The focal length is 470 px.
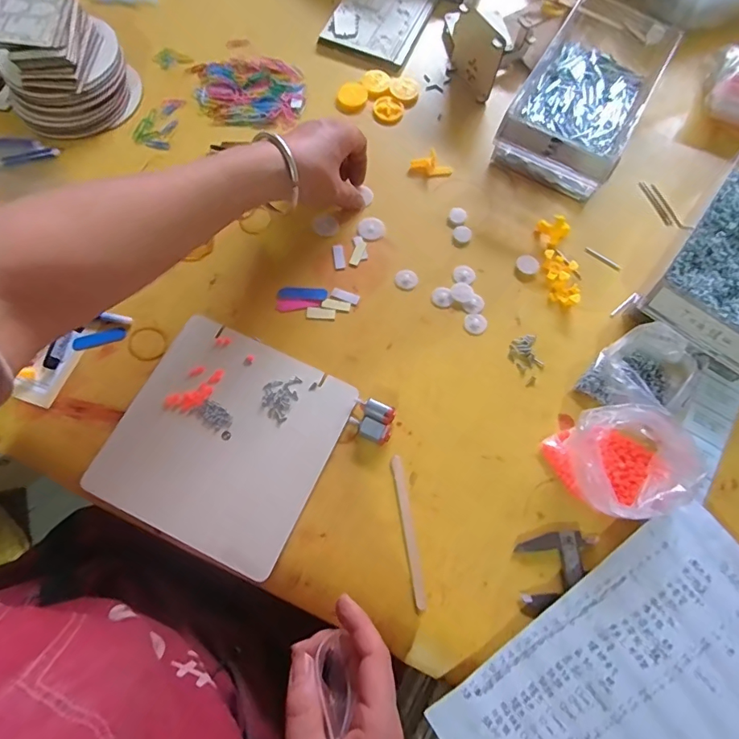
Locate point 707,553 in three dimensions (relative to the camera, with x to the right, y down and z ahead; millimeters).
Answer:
(275, 150, 378)

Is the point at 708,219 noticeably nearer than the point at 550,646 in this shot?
No

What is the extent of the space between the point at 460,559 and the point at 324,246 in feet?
1.064

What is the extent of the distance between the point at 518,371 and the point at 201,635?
373 millimetres

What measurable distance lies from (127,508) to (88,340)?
0.540 feet

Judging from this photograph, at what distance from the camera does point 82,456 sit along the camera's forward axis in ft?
1.331

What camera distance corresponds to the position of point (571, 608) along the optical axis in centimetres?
36.3

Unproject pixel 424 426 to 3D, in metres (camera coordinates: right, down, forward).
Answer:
(0.050, 0.051, 0.422)

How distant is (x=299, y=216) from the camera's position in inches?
19.33

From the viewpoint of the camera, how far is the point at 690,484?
345 mm

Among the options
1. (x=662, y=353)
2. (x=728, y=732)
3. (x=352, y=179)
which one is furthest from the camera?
(x=352, y=179)

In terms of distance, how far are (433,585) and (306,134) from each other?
0.397 metres

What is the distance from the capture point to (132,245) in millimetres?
319

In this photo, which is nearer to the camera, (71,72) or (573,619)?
(573,619)

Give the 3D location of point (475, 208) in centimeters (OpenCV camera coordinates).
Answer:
(11.6, -17.7, 51.1)

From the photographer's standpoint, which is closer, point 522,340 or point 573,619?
point 573,619

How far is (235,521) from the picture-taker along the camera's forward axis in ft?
1.259

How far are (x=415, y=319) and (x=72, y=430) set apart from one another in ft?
1.079

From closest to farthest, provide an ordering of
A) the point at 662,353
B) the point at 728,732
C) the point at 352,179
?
the point at 728,732, the point at 662,353, the point at 352,179

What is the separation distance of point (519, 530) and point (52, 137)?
625 millimetres

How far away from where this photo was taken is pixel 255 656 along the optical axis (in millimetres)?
413

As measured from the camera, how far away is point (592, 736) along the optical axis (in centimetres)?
34.0

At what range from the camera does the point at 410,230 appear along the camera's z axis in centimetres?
49.6
